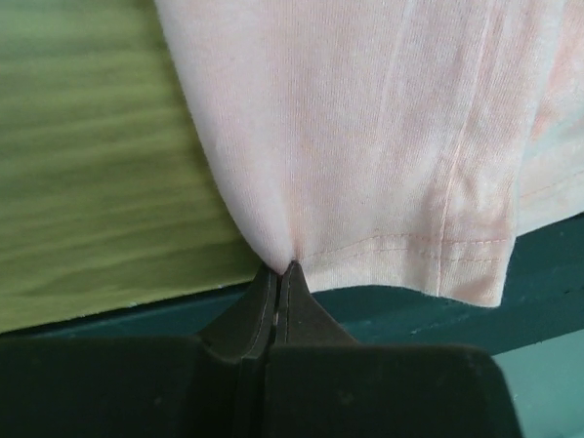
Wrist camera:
Q1. Under 0.1 metres from the camera, the surface at <538, 221>? Return a boolean.
A1. False

Q2. Tell me how far into the scene the surface at <430, 248> sits, measured from the camera.
A2. 0.149 metres.

Q3. How far is the surface at <538, 221> to the cloth at <374, 133>?
A3. 0.094 metres.

